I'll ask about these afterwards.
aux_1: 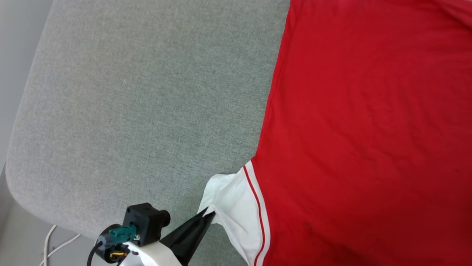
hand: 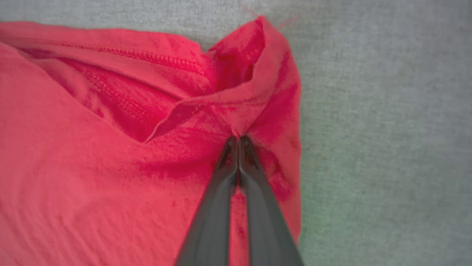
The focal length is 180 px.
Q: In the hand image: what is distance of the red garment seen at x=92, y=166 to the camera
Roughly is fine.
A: 0.11 metres
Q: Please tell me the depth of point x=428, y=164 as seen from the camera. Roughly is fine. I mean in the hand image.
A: 0.09 metres
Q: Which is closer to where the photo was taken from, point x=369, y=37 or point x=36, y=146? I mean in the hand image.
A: point x=369, y=37
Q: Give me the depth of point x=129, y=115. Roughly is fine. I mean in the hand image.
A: 0.10 metres
